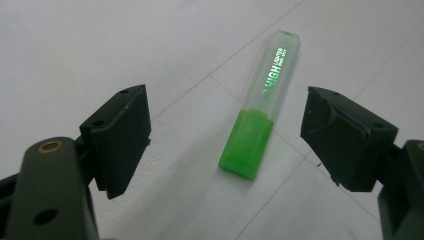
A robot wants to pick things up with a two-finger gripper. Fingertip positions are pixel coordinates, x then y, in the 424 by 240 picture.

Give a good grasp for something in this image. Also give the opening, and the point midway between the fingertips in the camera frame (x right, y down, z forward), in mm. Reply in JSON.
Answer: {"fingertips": [[233, 88], [290, 108]], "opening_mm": 44, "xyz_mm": [36, -16, 160]}

